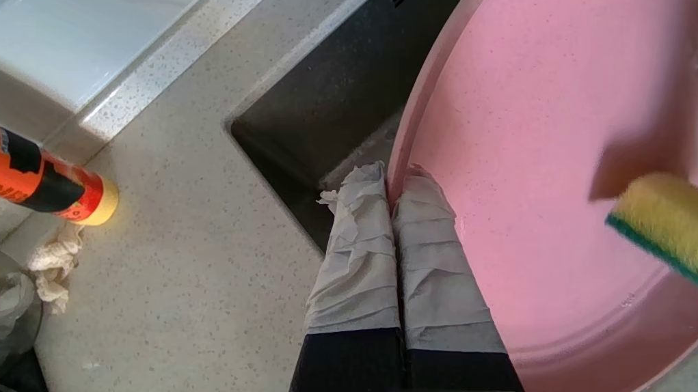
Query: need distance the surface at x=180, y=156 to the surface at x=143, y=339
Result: About 20.0 cm
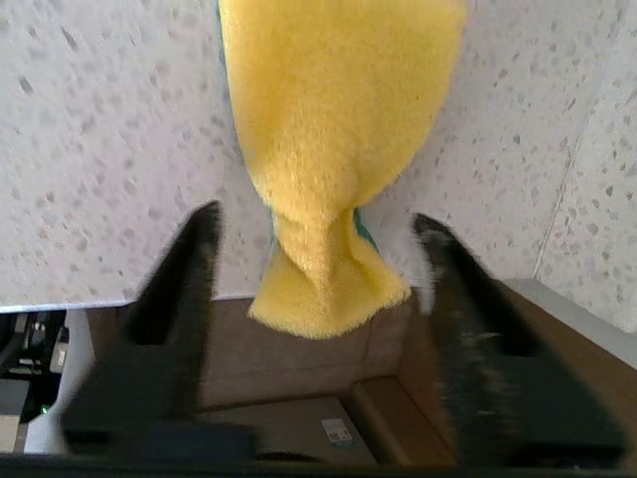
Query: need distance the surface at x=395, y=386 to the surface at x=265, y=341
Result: About 44.0 cm
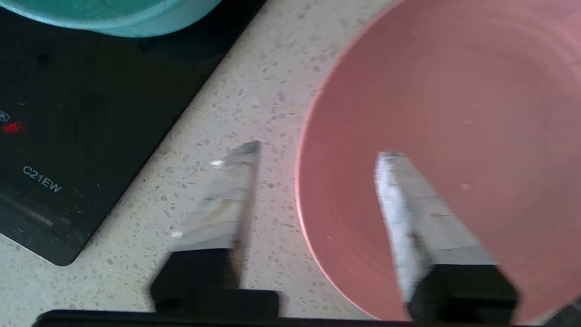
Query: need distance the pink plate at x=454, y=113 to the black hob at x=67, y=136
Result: About 22.8 cm
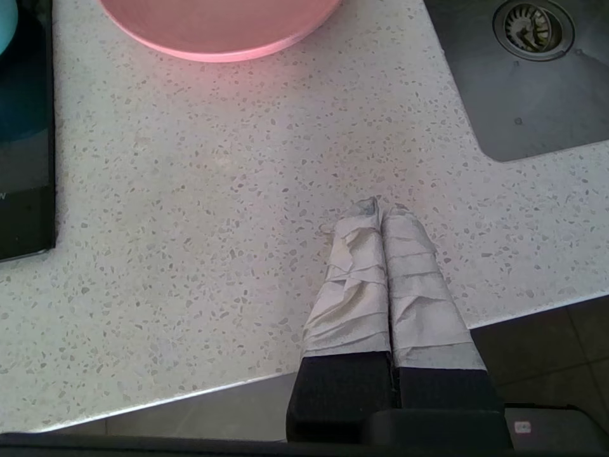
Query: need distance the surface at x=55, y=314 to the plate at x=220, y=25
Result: About 23.6 cm
